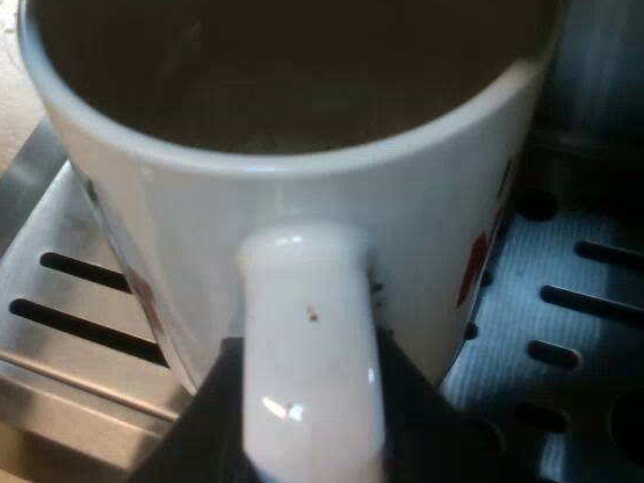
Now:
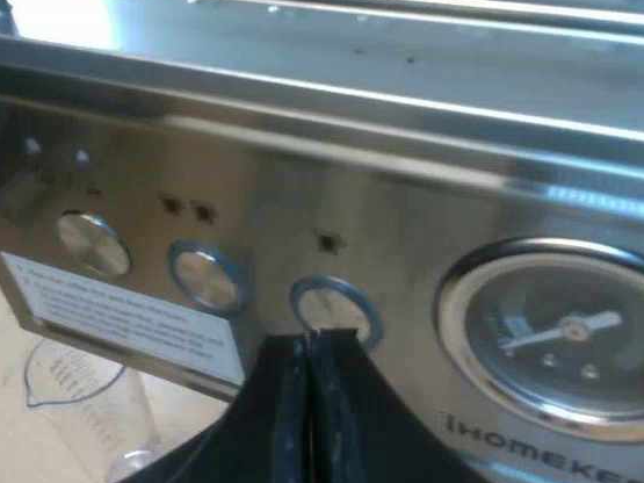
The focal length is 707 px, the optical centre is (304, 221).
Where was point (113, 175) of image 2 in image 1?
out of view
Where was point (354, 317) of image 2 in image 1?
out of view
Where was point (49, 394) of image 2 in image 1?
out of view
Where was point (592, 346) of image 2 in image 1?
out of view
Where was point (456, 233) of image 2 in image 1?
out of view
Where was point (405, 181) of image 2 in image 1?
out of view
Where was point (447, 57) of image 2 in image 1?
out of view
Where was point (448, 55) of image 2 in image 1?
out of view
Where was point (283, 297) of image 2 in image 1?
out of view
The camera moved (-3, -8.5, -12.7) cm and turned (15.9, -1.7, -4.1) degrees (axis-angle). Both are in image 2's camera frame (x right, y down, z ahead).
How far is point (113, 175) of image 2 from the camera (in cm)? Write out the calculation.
Match in image 1: out of view, so can't triangulate
Estimated depth ≈ 14.7 cm
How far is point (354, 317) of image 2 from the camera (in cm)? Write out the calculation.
Match in image 1: out of view, so can't triangulate
Estimated depth ≈ 14.2 cm
